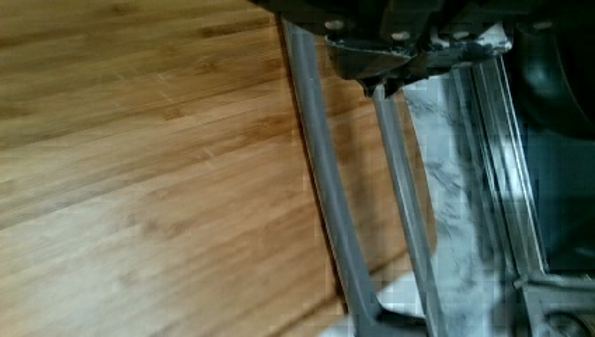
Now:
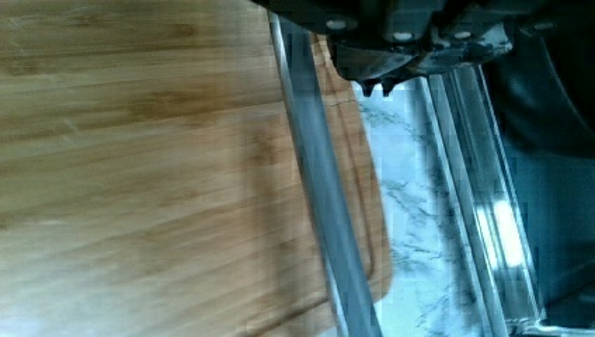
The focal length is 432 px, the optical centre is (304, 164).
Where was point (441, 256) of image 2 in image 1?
[469, 219]
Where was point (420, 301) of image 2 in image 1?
[455, 256]
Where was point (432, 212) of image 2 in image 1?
[463, 185]
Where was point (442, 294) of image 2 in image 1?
[470, 249]
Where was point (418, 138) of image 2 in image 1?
[452, 122]
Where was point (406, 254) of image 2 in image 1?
[445, 222]
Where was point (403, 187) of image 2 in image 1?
[440, 166]
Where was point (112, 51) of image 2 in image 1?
[228, 90]
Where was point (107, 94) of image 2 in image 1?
[228, 125]
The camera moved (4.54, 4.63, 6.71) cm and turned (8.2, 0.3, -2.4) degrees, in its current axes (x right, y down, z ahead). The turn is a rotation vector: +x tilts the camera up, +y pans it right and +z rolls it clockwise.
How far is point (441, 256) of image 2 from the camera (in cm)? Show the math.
Same point in image 1: (469, 219)
Lens distortion: small
With the camera's turn undone = (469, 219) rotated by (-8.2, -0.3, 2.4) degrees = (468, 290)
Disparity in y = 290 - 256 = 34 px
Pixels from centre = 290 - 164 = 126 px
Depth = (focal length * move down - pixels from centre * move ahead) / disparity = (432 * 4.63 - 126 * 6.71) / 34 = (2000.16 - 845.46) / 34 = 1154.7 / 34 = 34.0 cm
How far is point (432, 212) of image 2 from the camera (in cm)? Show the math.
Same point in image 1: (463, 185)
Lens distortion: small
With the camera's turn undone = (463, 185) rotated by (-8.2, -0.3, 2.4) degrees = (461, 254)
Disparity in y = 254 - 212 = 42 px
Pixels from centre = 254 - 164 = 90 px
Depth = (focal length * move down - pixels from centre * move ahead) / disparity = (432 * 4.63 - 90 * 6.71) / 42 = (2000.16 - 603.9) / 42 = 1396.26 / 42 = 33.2 cm
